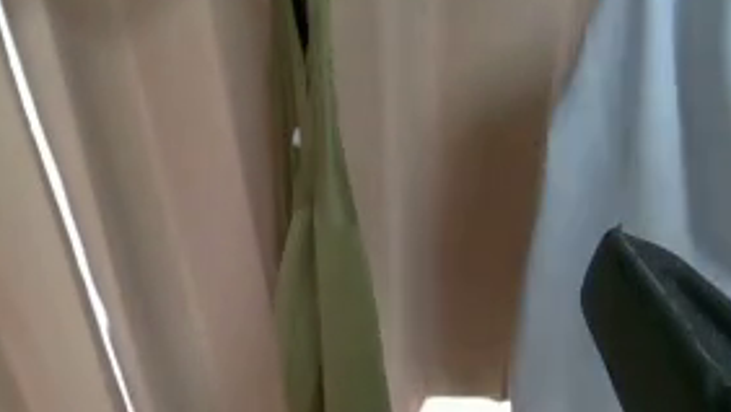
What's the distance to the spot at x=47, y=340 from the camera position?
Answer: Looks like 89.0 cm.
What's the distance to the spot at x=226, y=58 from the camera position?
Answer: Looks like 82.1 cm.
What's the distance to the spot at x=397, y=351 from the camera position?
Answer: Looks like 117.1 cm.
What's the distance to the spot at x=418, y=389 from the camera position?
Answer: Looks like 121.8 cm.
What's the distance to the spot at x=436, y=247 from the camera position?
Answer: Looks like 107.4 cm.
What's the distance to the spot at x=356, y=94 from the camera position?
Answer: Looks like 90.5 cm.
